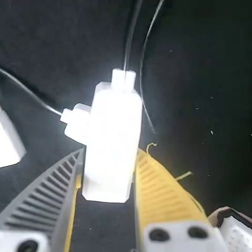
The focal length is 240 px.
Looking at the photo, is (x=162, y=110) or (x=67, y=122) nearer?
(x=67, y=122)

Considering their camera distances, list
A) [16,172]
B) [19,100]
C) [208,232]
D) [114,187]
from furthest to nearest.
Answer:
[16,172] → [19,100] → [114,187] → [208,232]

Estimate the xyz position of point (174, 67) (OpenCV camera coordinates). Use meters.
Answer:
(0.041, -0.050, 0.205)

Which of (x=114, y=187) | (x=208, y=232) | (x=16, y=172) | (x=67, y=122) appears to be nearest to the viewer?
(x=208, y=232)

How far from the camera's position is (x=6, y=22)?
0.19 m

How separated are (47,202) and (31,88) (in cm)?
14.7

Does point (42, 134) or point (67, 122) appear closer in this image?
point (67, 122)

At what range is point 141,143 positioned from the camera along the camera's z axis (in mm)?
233

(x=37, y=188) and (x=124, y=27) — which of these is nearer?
(x=37, y=188)

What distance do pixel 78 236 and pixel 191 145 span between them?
16.9 cm

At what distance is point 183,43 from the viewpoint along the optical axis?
0.647 feet

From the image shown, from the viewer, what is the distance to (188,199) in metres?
0.09

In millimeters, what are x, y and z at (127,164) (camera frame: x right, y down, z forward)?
(1, 19, 117)

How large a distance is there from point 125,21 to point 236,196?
206mm

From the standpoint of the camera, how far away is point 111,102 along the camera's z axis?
4.42 inches

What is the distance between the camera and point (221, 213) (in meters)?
0.27

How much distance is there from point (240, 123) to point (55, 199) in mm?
191

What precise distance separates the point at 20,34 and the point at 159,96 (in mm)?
128

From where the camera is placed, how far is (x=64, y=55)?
199mm

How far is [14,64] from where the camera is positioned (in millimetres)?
201

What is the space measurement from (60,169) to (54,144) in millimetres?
135

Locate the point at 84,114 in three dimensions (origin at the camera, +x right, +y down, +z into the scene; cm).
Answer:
(-3.3, -0.9, 19.0)

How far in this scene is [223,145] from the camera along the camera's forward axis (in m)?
0.23
